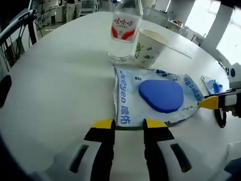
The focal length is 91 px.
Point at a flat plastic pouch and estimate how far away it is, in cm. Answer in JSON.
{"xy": [154, 100], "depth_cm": 15.2}
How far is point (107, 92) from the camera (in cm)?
15.5
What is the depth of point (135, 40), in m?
0.330
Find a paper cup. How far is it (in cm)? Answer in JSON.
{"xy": [150, 47], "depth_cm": 17.6}
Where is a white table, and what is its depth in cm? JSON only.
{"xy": [53, 84], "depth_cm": 13.1}
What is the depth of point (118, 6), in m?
0.121
